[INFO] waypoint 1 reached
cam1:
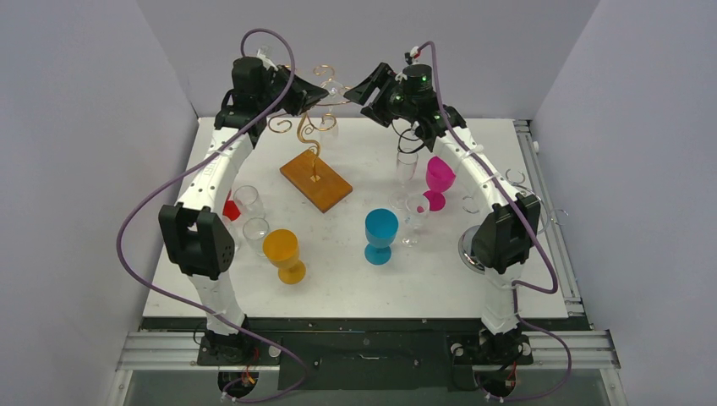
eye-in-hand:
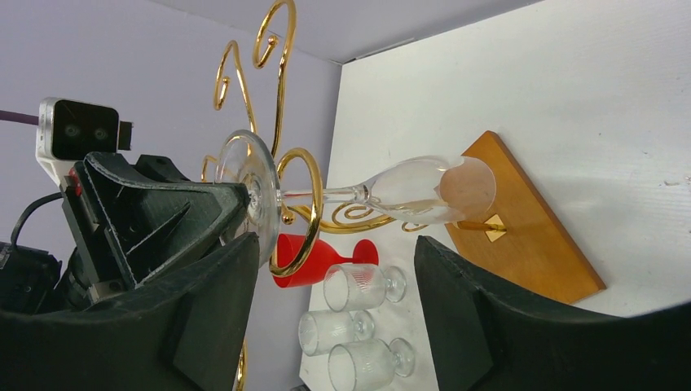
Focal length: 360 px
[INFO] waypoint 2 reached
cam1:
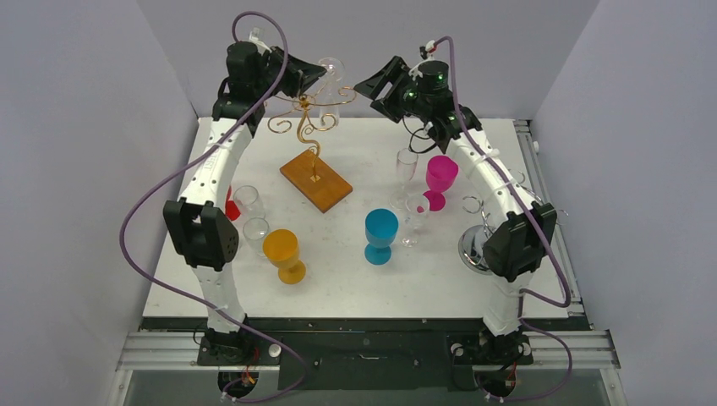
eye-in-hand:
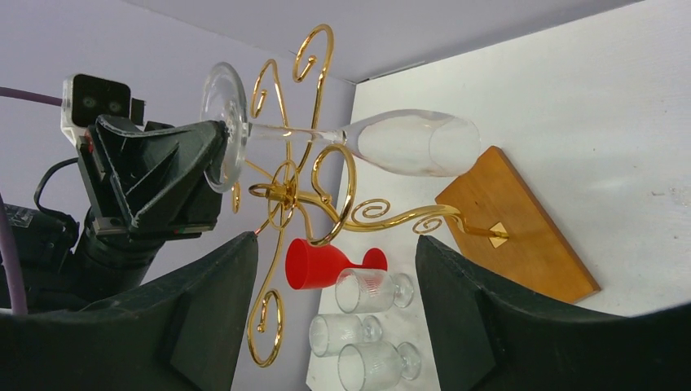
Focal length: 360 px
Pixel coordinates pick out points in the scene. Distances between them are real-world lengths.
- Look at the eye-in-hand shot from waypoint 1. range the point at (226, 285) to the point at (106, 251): 15.7 cm.
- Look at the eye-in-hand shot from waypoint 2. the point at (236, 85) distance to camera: 18.4 cm.
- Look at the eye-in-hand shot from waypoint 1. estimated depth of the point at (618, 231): 33.1 cm.
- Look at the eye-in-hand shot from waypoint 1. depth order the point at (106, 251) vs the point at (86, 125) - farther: The point at (86, 125).
